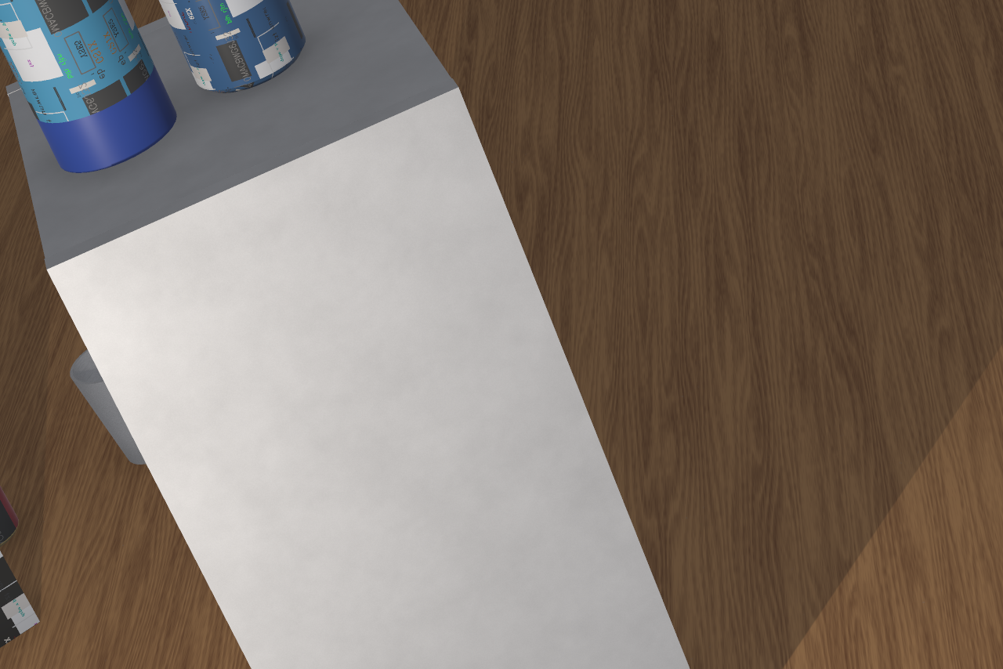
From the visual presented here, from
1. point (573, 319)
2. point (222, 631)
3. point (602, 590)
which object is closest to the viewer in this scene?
point (602, 590)

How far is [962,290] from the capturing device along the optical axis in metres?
2.316

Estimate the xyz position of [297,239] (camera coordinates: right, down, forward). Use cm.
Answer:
(-13.2, -6.2, 162.9)

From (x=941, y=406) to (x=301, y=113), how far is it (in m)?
0.755

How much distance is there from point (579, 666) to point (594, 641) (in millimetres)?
23

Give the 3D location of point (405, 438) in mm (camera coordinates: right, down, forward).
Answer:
(-65, 71, 1713)

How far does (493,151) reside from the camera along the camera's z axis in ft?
9.471

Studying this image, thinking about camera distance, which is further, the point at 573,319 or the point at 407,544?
the point at 573,319

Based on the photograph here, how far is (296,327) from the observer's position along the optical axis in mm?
1657

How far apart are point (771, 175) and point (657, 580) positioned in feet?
2.125

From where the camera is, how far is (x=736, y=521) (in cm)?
214.0

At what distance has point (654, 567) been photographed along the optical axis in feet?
6.973

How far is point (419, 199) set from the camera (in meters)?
1.639

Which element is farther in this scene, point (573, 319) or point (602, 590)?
point (573, 319)

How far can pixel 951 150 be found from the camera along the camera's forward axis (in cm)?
253.5

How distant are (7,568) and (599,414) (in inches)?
22.47

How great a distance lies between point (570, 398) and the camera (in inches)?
68.19

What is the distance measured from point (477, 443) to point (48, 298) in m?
1.345

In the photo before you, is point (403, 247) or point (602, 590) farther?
point (602, 590)

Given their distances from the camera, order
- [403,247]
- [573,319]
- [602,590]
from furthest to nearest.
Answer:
[573,319]
[602,590]
[403,247]

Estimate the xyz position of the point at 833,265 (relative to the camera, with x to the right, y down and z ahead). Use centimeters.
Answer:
(32.0, -6.6, 242.8)

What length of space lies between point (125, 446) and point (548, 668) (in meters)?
0.848

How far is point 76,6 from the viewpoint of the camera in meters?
1.645
